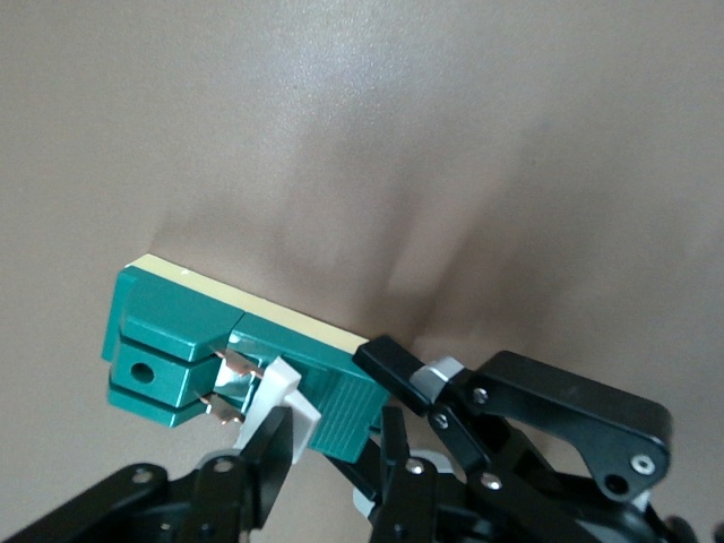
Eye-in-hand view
lens-to-switch at (171, 329) distance (cm):
15.5
depth reading for point (643, 31) (cm):
15.1
further back: point (222, 44) or point (479, 354):
point (479, 354)
point (588, 155) z distance from camera (cm):
16.4
the switch at (171, 329) to point (614, 457) dist (cm):
14.6
